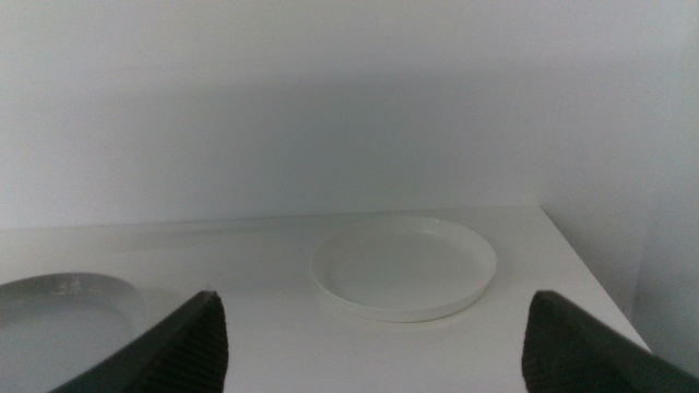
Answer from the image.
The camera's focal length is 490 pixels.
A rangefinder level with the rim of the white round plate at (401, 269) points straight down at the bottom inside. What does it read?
0.015 meters
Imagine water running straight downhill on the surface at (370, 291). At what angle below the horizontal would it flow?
1 degree
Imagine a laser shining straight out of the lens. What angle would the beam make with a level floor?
22 degrees
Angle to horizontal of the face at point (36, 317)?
2 degrees
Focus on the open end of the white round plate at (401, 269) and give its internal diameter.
0.175 meters
